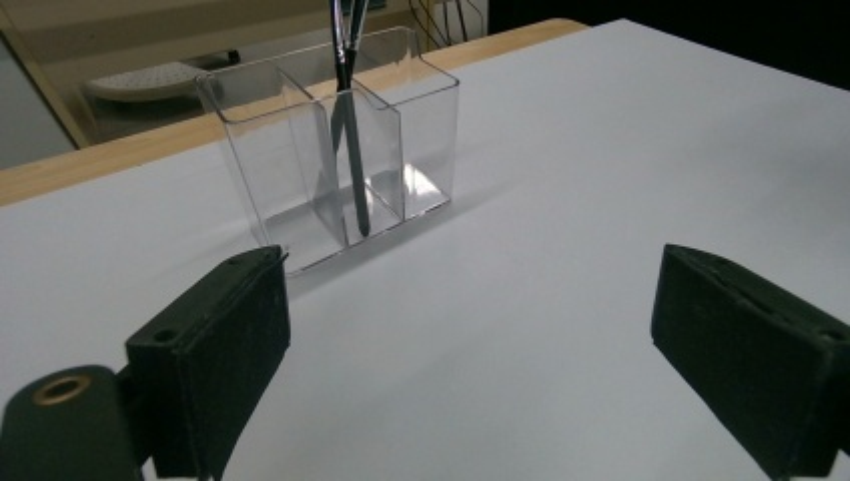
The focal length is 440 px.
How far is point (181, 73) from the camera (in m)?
1.637
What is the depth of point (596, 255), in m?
0.267
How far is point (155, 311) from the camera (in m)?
0.237
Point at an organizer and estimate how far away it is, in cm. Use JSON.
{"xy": [273, 97], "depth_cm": 23.9}
